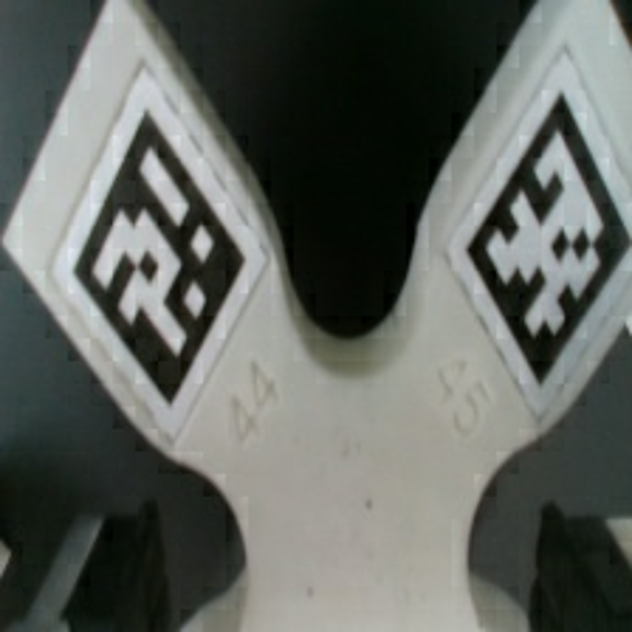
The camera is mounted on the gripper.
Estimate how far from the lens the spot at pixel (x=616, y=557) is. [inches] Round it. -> 3 inches
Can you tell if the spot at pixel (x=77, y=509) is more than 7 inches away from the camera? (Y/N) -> N
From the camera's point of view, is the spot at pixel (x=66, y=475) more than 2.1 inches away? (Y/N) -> Y
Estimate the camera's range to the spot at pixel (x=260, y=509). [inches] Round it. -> 3 inches
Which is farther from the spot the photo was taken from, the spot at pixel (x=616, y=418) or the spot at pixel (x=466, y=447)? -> the spot at pixel (x=616, y=418)
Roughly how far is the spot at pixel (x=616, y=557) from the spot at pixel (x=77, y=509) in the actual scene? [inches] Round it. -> 5 inches
